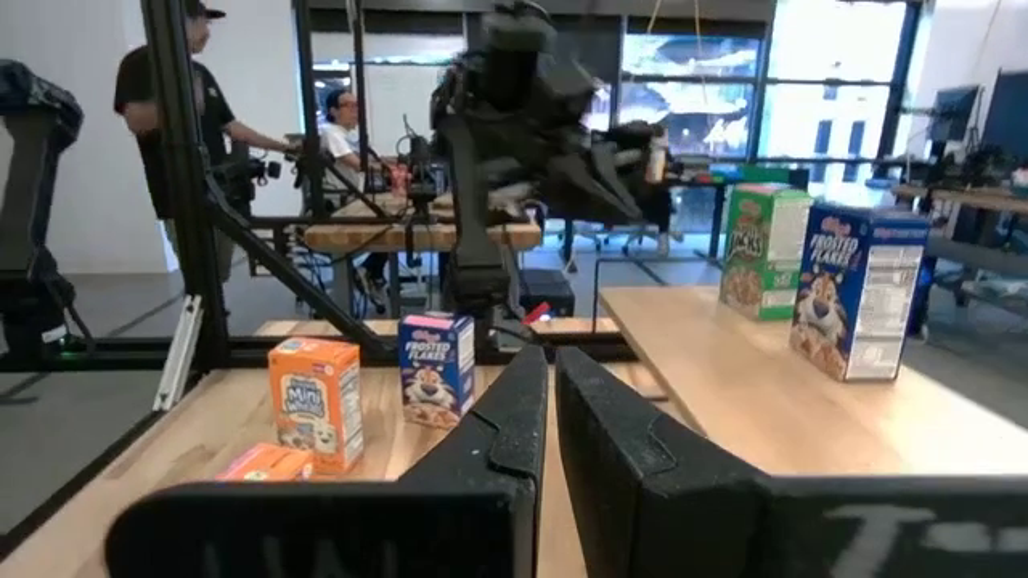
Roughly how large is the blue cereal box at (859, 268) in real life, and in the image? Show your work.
Physical size ≈ 12.1 cm
Edge pixels: (838, 377), (872, 209)
Size in the image = √((872 - 838)² + (377 - 209)²) = 171 px
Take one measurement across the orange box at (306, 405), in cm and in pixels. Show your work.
Physical size ≈ 8.1 cm
Edge pixels: (274, 407), (360, 404)
Size in the image = √((360 - 274)² + (407 - 404)²) = 86 px
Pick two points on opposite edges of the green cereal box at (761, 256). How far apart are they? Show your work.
Physical size ≈ 12.5 cm
Edge pixels: (752, 316), (773, 185)
Size in the image = √((773 - 752)² + (316 - 185)²) = 133 px
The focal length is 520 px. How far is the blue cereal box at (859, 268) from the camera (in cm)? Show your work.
Depth = focal length × physical size / size in the image = 520 × 12.1 / 171 = 36.8 cm
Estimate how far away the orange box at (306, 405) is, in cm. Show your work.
Depth = focal length × physical size / size in the image = 520 × 8.1 / 86 = 49.0 cm
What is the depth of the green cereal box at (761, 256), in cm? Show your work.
Depth = focal length × physical size / size in the image = 520 × 12.5 / 133 = 48.9 cm
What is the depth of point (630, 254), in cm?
468.1
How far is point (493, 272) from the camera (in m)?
0.71
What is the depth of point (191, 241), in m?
0.68
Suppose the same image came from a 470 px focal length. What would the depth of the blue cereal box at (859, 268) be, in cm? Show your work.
Depth = focal length × physical size / size in the image = 470 × 12.1 / 171 = 33.3 cm
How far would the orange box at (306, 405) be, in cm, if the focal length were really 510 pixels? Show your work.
Depth = focal length × physical size / size in the image = 510 × 8.1 / 86 = 48.0 cm
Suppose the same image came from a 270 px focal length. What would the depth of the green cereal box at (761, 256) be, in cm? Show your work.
Depth = focal length × physical size / size in the image = 270 × 12.5 / 133 = 25.4 cm
